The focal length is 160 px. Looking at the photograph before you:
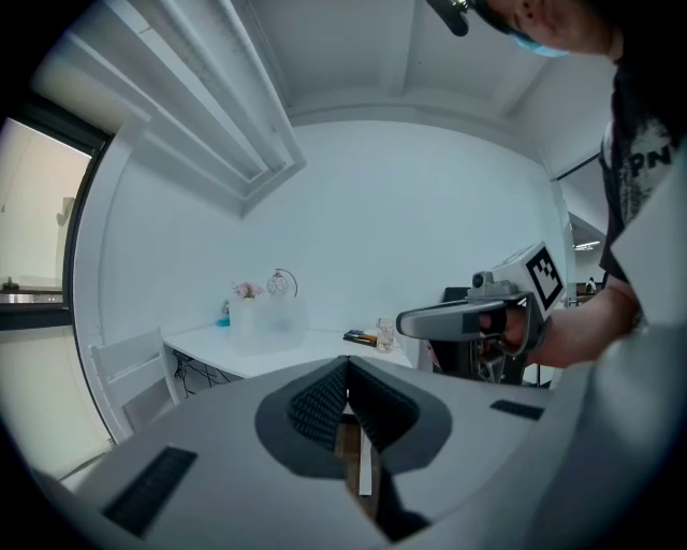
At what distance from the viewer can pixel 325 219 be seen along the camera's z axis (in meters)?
1.08

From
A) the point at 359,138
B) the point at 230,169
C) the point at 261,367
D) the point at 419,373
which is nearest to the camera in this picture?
the point at 419,373

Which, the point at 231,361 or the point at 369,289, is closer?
the point at 231,361

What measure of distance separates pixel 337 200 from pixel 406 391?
46.47 inches

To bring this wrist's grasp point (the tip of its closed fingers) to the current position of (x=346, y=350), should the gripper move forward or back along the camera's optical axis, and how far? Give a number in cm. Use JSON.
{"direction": "forward", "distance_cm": 64.3}

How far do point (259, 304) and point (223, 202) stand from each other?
0.82 metres

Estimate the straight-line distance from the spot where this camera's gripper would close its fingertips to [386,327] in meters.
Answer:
0.69

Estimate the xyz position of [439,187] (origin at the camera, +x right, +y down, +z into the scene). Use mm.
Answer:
(696, -647, 1002)

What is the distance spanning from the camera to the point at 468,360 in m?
0.15

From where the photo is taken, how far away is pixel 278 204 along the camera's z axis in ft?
3.73

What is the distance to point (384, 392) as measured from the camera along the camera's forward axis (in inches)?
2.62

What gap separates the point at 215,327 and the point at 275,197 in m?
1.04

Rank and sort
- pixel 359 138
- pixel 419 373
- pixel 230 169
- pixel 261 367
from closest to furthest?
pixel 419 373 → pixel 261 367 → pixel 230 169 → pixel 359 138

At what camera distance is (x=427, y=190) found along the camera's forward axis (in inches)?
39.82

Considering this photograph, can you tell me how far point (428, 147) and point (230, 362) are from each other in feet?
6.09

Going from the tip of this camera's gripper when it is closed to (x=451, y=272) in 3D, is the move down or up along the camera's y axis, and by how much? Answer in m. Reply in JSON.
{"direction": "up", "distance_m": 0.076}

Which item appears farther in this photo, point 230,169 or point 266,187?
point 266,187

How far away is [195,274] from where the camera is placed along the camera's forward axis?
0.79m

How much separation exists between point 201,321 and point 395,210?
4.855ft

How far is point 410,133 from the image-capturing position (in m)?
1.04

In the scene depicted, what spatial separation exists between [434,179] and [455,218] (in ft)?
1.09

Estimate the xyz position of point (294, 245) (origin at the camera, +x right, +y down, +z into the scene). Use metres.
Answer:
(-0.350, -0.213, 1.103)

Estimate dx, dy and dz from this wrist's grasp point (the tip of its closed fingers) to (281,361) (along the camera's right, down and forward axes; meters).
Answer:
(-0.265, 0.300, 0.487)

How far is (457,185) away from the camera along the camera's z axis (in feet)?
3.23

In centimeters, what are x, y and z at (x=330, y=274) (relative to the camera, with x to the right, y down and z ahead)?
(-9.4, -0.8, 106.1)

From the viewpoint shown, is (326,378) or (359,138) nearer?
(326,378)

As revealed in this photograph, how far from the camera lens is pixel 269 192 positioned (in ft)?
3.78
